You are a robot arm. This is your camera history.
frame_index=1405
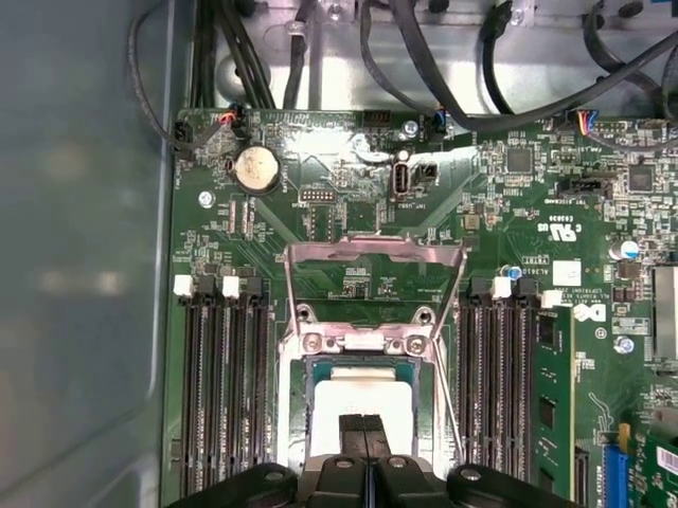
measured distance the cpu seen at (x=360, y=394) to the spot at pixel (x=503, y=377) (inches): 2.6
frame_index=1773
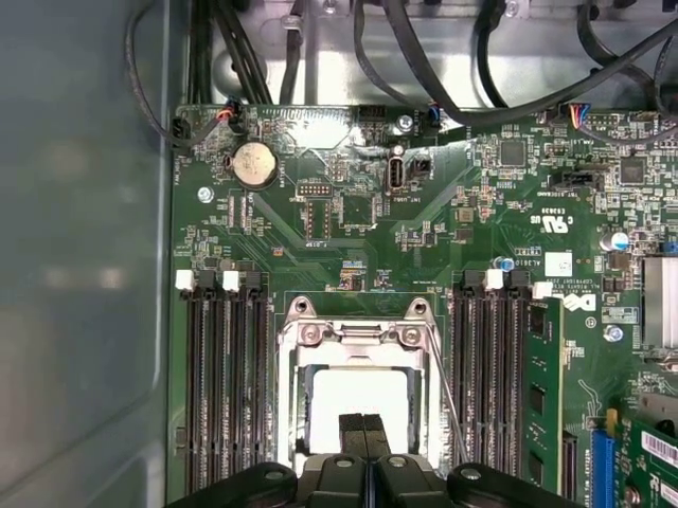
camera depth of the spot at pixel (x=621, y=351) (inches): 7.8
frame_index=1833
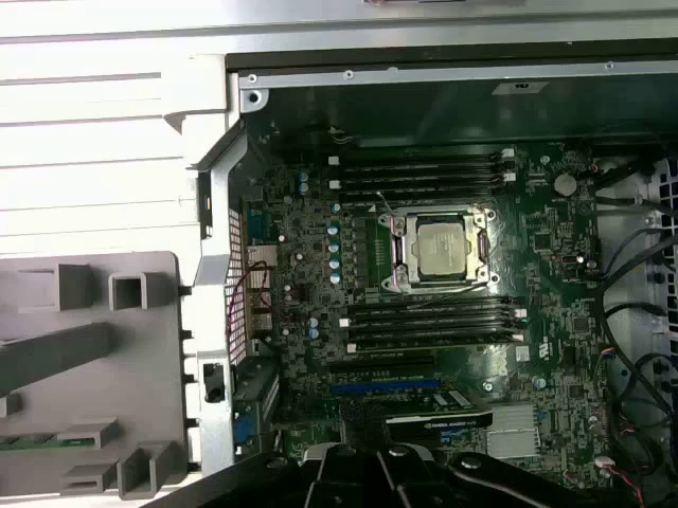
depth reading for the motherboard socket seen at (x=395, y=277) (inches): 12.3
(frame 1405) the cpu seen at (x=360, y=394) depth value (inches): 7.2
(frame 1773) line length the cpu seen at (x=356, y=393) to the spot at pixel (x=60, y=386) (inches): 4.5
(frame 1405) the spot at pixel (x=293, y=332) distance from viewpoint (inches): 7.4
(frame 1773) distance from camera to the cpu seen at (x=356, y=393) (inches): 7.5
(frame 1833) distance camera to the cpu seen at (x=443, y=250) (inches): 12.2
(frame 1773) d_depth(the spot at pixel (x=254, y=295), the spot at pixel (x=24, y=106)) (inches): 3.1
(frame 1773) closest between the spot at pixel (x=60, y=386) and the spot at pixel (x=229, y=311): spot at pixel (x=60, y=386)
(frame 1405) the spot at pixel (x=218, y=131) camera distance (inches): 7.8
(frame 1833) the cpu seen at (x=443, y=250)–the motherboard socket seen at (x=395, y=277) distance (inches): 1.6
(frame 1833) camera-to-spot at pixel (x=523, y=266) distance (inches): 12.7
